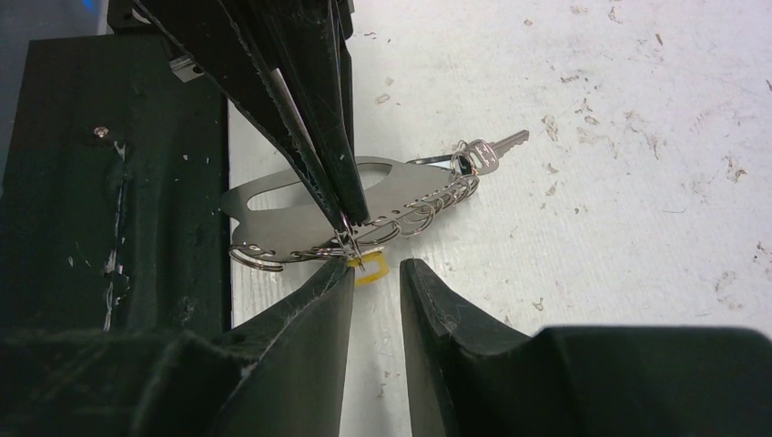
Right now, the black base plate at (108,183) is 20.0 cm from the gripper tips.
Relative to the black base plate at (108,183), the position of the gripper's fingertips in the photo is lower.
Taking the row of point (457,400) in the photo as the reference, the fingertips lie above it.
